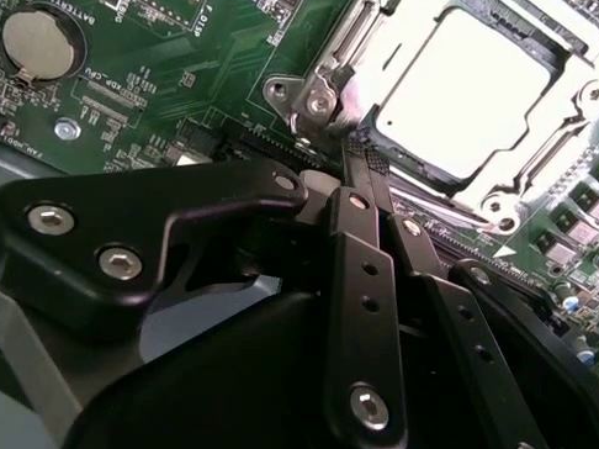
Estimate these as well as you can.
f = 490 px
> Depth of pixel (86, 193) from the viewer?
8.3 cm.
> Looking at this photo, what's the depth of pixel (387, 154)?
15.8 cm.
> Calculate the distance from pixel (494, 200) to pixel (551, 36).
5.4 cm.
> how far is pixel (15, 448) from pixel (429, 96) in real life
25.7 cm.
